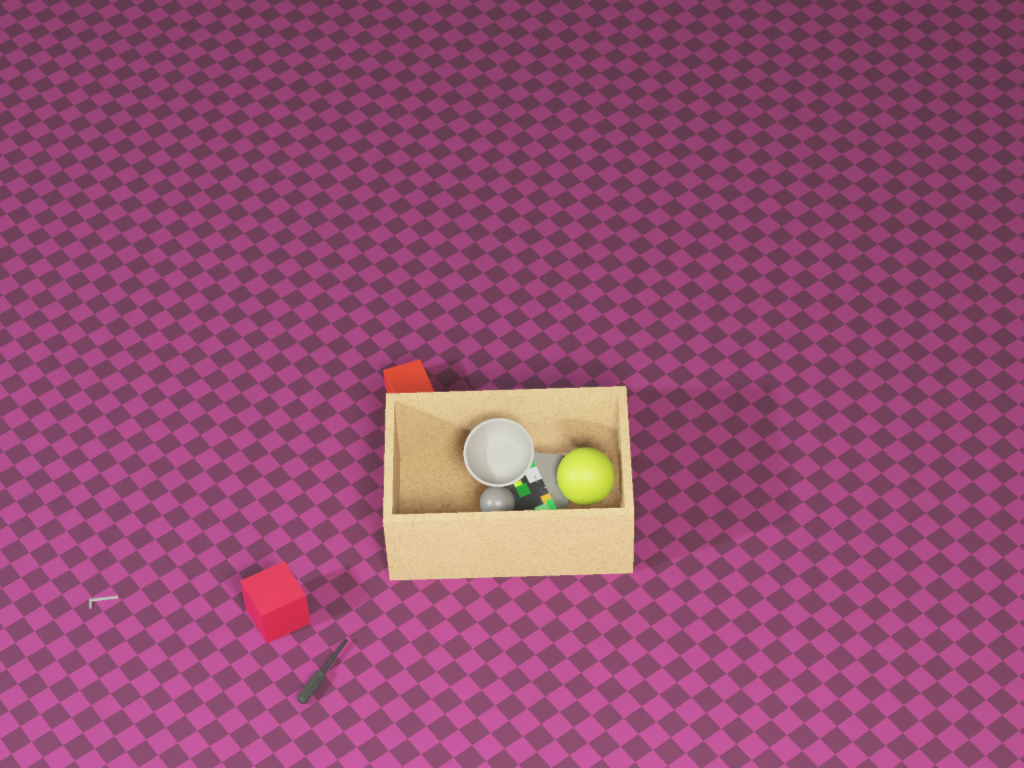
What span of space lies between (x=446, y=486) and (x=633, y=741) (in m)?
0.440

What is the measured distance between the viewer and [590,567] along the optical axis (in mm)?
2881

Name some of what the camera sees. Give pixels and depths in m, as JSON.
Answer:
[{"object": "ball", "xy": [497, 500], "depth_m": 2.855}, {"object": "bowl", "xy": [498, 452], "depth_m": 2.901}]

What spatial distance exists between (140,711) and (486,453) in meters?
0.523

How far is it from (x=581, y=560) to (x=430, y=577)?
0.617ft

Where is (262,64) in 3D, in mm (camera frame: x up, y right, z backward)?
(478, -373, -3510)

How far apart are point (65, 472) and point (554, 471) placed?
0.635m

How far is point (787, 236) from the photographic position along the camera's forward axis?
3253 mm

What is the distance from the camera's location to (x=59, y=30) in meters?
3.572

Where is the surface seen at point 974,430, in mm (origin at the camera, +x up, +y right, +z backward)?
(-60, 596, -3022)

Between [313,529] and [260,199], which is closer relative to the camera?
[313,529]

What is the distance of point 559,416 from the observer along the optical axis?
9.697 ft

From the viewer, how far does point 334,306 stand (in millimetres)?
3191

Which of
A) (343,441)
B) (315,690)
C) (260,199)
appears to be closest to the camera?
(315,690)

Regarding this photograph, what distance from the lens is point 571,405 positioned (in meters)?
2.939

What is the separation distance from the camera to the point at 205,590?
2.892 metres

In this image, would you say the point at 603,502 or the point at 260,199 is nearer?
the point at 603,502

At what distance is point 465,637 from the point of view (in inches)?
111.70
